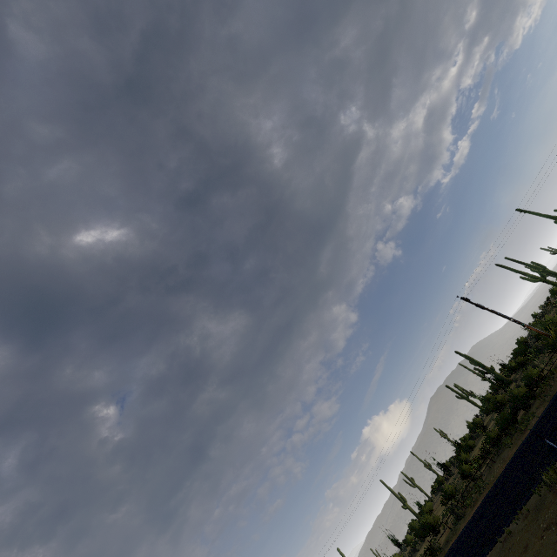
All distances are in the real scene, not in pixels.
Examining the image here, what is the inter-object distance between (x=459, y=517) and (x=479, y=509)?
4.99m

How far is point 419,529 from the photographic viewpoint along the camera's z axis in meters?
38.9

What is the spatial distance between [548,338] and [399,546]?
66110 millimetres

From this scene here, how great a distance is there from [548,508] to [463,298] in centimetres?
1916

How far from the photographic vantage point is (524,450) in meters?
17.9

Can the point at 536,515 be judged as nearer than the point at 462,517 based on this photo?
Yes

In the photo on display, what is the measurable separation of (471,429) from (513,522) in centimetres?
5357

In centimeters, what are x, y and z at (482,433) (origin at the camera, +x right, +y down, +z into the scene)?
(3153, 2400, 4303)

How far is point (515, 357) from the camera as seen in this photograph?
175 ft

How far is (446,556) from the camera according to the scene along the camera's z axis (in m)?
21.3

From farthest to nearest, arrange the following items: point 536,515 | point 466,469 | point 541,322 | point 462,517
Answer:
1. point 541,322
2. point 466,469
3. point 462,517
4. point 536,515

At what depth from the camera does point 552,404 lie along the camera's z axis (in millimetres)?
18031

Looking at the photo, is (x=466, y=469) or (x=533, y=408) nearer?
(x=533, y=408)

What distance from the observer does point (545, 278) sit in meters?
44.9

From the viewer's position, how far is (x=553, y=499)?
36.3 feet

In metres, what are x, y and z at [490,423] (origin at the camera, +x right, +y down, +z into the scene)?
(31.89, 21.80, 41.91)

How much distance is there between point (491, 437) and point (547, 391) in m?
7.59

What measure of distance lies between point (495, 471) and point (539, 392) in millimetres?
7505

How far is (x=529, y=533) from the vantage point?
1134 centimetres

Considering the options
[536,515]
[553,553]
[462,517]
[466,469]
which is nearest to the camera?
[553,553]

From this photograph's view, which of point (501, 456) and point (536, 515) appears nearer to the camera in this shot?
point (536, 515)

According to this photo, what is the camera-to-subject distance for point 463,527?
861 inches

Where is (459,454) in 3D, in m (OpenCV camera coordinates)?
(35.60, 34.75, 54.91)
